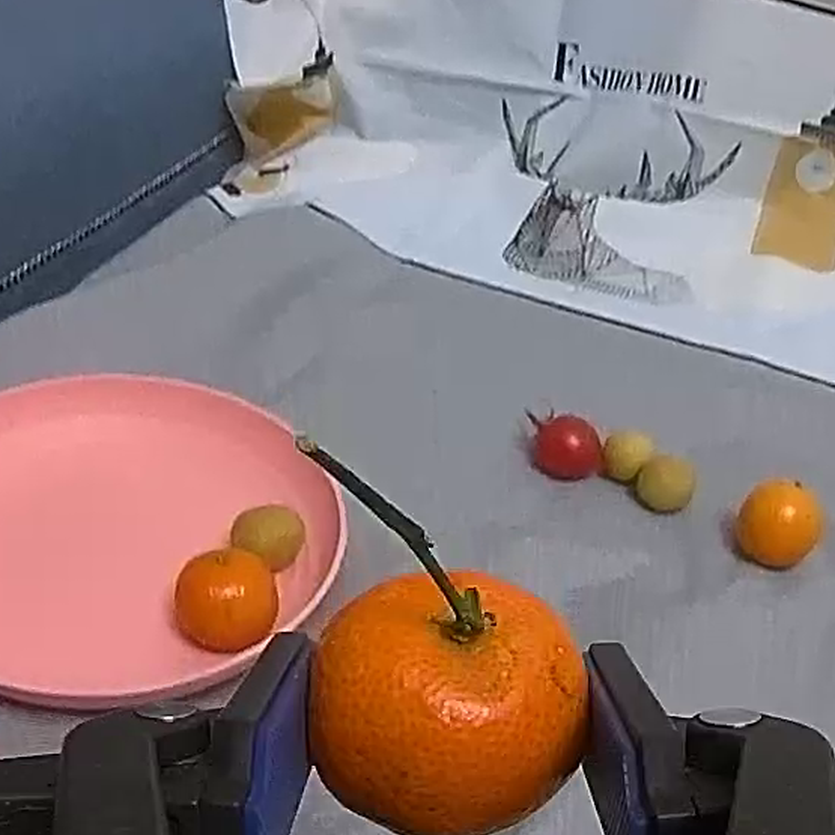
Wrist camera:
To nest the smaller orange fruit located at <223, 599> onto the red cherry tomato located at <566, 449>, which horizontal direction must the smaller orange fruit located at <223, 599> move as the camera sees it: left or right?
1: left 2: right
2: right
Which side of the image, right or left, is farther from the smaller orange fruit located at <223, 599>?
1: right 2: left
1: right
